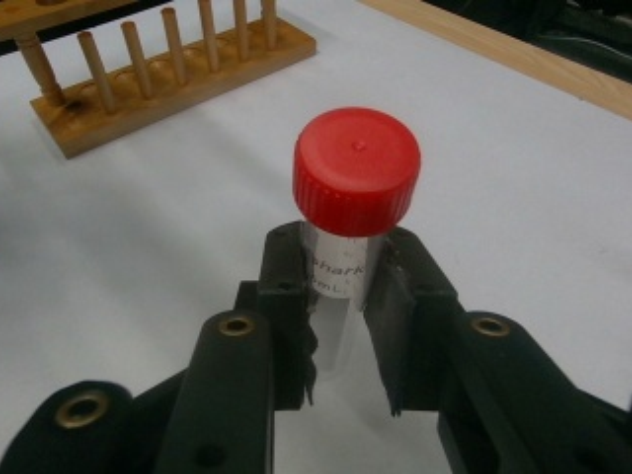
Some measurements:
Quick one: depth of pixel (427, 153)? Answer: Approximately 32.1 cm.
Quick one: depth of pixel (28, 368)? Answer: Approximately 20.6 cm.
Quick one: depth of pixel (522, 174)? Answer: Approximately 30.9 cm.
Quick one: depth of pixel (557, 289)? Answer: Approximately 24.8 cm.
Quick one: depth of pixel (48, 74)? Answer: Approximately 30.2 cm.
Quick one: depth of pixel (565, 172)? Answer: Approximately 31.1 cm.
